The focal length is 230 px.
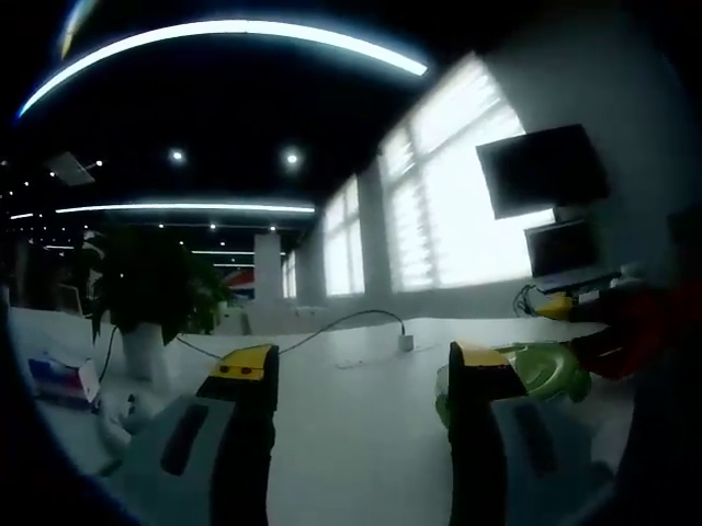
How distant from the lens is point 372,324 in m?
2.784

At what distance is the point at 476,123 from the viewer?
1.422m

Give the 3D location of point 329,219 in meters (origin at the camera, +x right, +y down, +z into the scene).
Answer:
(-0.572, -0.601, 4.379)

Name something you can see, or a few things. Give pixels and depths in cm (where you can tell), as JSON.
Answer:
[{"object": "potted plant", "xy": [147, 290]}, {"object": "white adapter", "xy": [405, 342], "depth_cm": 61.4}, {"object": "dark monitor", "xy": [542, 170], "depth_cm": 73.1}, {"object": "white tabletop", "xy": [351, 438], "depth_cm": 20.7}, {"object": "green container lid", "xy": [542, 370]}]

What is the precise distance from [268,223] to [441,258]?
4.266 m

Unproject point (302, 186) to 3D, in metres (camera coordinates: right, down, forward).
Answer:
(-0.995, -1.116, 3.834)

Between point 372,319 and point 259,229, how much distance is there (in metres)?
3.820

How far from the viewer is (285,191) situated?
3.872 meters

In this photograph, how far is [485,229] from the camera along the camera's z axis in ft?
4.693

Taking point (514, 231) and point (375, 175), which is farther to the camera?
point (375, 175)

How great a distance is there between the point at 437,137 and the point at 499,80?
821 mm

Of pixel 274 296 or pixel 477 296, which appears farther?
pixel 274 296

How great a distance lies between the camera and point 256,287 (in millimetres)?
4860

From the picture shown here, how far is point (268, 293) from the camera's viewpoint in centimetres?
494.5

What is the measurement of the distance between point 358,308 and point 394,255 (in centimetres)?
110.3

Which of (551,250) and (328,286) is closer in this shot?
(551,250)

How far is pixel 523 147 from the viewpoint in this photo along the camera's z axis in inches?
30.51

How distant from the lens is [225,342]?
0.773m
